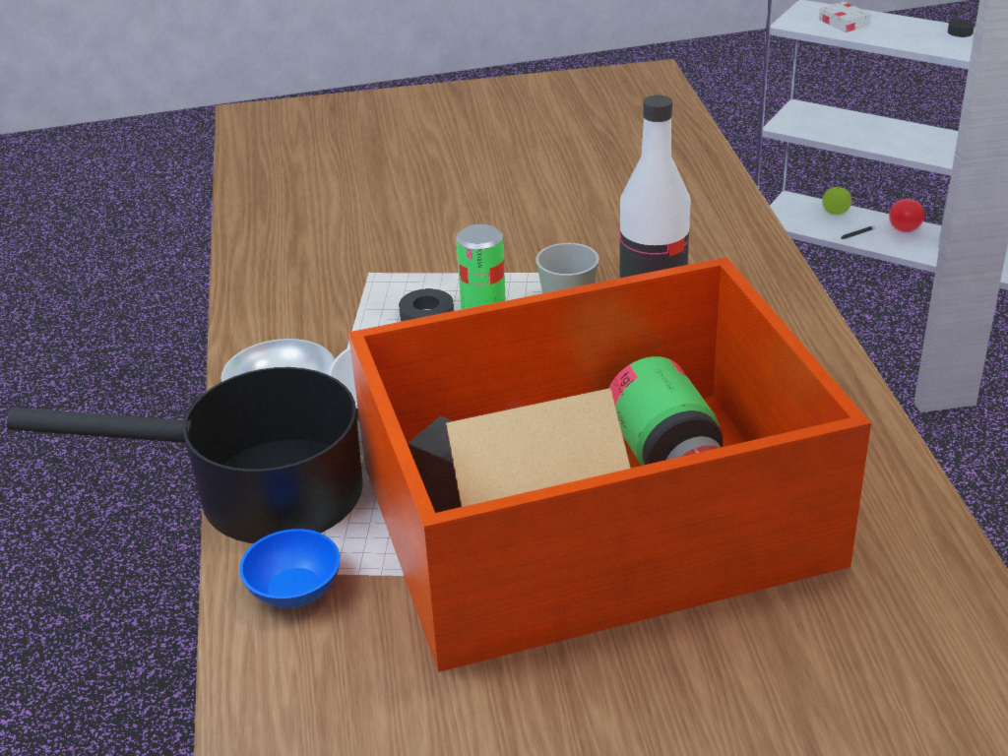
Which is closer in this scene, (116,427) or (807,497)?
(807,497)

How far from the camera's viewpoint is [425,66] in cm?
420.3

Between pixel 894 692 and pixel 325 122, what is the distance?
4.317 feet

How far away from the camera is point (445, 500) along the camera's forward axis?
4.364 ft

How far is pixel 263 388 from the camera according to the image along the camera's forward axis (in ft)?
4.756

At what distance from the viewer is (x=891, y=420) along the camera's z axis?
1.481 meters

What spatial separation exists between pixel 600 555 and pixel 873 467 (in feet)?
1.229

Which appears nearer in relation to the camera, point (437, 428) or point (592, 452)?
point (592, 452)

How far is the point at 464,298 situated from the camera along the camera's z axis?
1603 millimetres

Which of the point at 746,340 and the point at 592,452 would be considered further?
the point at 746,340

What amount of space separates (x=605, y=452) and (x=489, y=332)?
0.215 metres

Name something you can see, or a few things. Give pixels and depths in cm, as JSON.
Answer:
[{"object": "bowl", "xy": [290, 567], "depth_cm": 132.7}, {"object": "pot", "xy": [251, 438], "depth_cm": 147.6}]

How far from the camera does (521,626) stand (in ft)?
3.989

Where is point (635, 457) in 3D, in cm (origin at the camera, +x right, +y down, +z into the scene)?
(13.6, 8.2, 144.3)

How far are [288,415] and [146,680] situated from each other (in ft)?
3.233

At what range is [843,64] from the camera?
13.652 ft

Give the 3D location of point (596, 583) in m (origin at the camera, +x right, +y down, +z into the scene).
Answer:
(0.080, 0.179, 1.213)

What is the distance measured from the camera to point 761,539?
1245 mm
